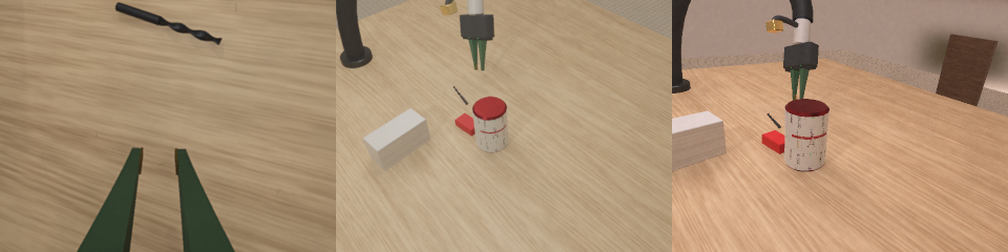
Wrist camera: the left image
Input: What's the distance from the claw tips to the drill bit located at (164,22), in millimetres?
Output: Something like 88 millimetres.
